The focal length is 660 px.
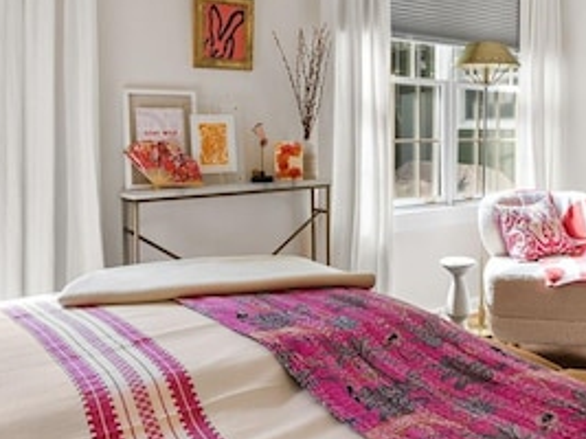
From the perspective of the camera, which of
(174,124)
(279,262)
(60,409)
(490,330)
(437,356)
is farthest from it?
(490,330)

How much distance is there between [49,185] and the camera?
2603 mm

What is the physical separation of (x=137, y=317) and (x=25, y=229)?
119 centimetres

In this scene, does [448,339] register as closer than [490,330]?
Yes

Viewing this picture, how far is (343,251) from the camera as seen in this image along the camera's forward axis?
3480 mm

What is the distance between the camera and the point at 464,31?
3.97 m

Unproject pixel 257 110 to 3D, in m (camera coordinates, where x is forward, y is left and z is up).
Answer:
(3.22, 0.16, 0.54)

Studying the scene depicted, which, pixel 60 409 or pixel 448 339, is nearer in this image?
pixel 60 409

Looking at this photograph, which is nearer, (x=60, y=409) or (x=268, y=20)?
(x=60, y=409)

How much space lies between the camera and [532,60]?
13.8 ft

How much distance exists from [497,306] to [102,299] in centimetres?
209

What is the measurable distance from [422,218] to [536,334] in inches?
41.5

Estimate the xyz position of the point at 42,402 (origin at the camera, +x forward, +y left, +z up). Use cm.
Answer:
(119, 39, -29)

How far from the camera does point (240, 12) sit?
3.08m

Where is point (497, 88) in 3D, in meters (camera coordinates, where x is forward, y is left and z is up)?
(4.30, -1.41, 0.90)

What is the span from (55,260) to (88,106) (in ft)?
1.98

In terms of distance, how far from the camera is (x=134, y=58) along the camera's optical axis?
9.39ft

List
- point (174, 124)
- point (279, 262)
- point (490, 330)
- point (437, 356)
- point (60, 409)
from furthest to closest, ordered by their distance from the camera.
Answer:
point (490, 330)
point (174, 124)
point (279, 262)
point (437, 356)
point (60, 409)

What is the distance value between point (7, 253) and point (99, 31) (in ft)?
3.05

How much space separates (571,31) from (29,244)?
12.0ft

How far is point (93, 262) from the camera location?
8.86 feet

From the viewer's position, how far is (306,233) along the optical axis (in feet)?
11.3
